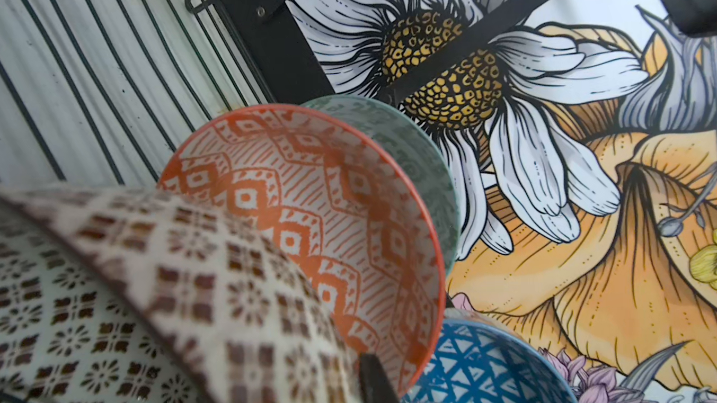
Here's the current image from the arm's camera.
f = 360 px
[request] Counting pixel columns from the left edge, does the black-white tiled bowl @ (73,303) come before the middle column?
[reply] yes
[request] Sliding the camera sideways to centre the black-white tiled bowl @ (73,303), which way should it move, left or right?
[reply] left
